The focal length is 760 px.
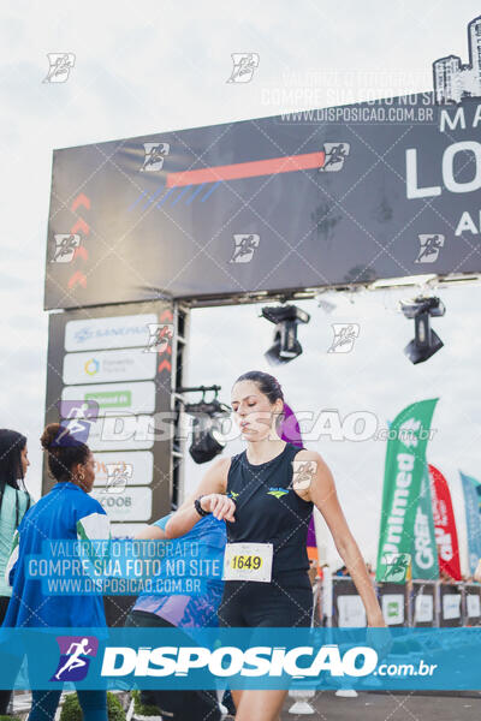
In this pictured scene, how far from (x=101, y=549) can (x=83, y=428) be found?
3.82m

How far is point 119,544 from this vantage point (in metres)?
4.96

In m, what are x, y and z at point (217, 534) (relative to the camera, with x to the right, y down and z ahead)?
(-0.10, 0.70, 3.06)

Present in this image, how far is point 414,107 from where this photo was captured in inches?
257

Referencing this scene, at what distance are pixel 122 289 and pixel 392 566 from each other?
3.75 m

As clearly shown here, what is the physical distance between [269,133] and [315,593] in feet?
14.8

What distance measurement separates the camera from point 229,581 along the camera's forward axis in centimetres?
296

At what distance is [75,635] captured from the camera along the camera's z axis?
118 inches

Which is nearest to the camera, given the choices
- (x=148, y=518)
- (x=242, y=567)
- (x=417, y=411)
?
(x=242, y=567)

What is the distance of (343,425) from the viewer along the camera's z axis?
17.2ft

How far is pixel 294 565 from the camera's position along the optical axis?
9.49 ft

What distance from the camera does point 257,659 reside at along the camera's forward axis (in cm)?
269

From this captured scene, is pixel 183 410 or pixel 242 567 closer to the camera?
pixel 242 567

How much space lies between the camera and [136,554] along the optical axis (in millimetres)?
5133

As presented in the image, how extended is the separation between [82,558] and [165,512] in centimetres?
342

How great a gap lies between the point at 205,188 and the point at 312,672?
4584 mm

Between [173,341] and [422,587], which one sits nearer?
[173,341]

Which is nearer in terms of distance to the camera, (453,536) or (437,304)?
(437,304)

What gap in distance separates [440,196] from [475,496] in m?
8.96

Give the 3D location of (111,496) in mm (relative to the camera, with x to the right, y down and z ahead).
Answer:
(-1175, 1241, 6867)

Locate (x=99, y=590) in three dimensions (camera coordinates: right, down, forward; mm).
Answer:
(-599, 976, 3203)

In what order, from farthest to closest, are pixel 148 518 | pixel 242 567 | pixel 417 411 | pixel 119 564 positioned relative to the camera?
pixel 417 411
pixel 148 518
pixel 119 564
pixel 242 567

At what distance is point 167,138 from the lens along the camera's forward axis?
7.24m
